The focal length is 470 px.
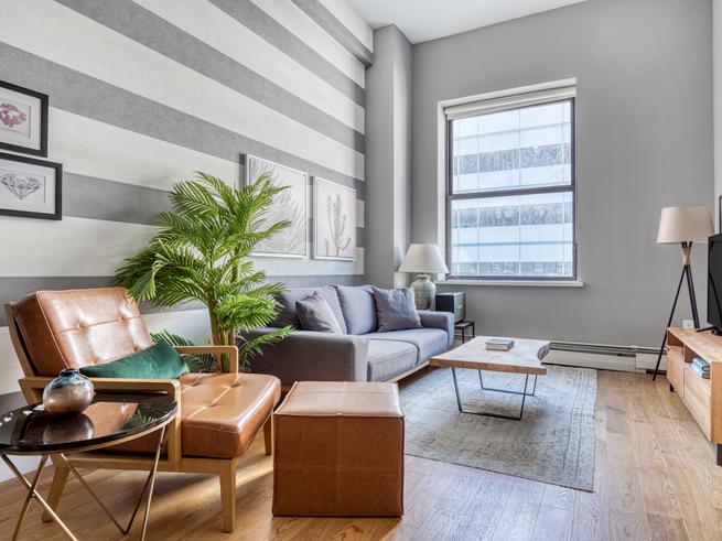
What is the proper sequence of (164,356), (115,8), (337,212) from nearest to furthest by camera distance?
(164,356)
(115,8)
(337,212)

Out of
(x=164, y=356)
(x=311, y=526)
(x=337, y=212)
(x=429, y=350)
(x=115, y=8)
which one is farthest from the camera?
(x=337, y=212)

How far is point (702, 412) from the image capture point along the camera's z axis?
2484 mm

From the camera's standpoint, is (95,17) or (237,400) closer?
(237,400)

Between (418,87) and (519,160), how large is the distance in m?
1.45

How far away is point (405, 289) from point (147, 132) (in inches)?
102

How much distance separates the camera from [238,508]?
185 centimetres

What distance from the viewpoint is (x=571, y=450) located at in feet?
7.94

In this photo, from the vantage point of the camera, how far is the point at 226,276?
2.79 meters

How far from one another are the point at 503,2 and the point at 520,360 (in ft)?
12.0

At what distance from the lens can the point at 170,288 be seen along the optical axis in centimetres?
255

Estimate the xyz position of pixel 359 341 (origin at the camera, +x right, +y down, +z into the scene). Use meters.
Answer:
(-0.01, 0.42, 2.80)

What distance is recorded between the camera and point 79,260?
234cm

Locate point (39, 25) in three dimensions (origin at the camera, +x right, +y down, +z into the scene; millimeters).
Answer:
(-1492, -1134, 2162)

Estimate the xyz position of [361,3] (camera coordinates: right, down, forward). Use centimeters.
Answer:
(0, -263, 460)

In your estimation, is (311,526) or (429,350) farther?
(429,350)

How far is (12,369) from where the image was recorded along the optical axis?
209cm

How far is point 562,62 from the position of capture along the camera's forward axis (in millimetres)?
4669

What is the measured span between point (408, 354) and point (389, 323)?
71 centimetres

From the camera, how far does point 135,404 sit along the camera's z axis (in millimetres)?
1484

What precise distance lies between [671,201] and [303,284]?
3.42 meters

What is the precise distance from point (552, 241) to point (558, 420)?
2.43m

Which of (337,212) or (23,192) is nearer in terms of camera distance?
(23,192)
